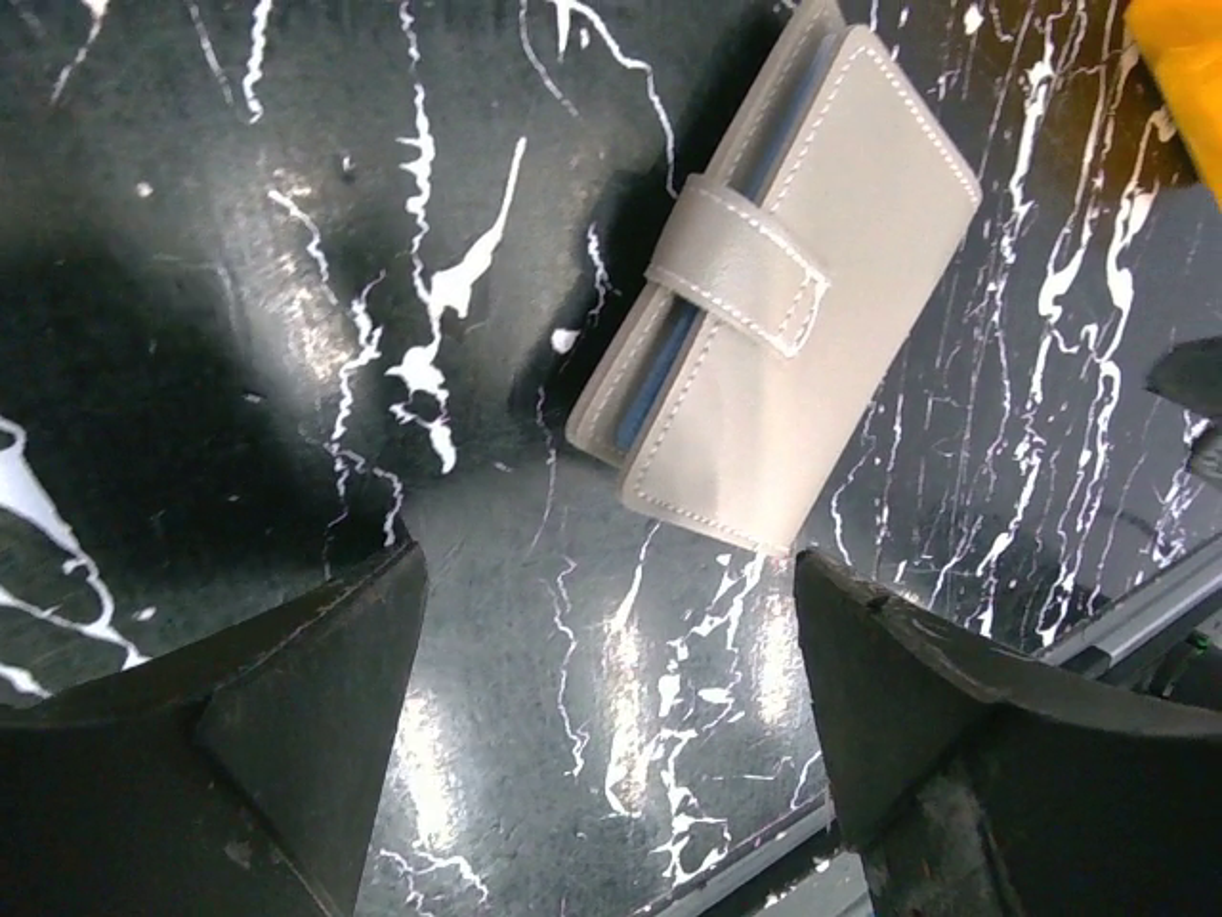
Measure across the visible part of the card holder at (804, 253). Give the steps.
Real size ≈ 10.4 cm
Edge pixels: (655, 517), (901, 72)
Apparent size = √((901 - 655)² + (517 - 72)²) = 508 px
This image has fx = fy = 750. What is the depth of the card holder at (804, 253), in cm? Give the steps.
Distance from the camera = focal length × real size / apparent size = 750 × 10.4 / 508 = 15.4 cm
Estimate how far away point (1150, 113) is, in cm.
24.4
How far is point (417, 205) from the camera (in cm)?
13.0
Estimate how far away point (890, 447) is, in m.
0.230
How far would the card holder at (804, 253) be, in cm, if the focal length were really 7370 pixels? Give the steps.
Distance from the camera = focal length × real size / apparent size = 7370 × 10.4 / 508 = 150.9 cm
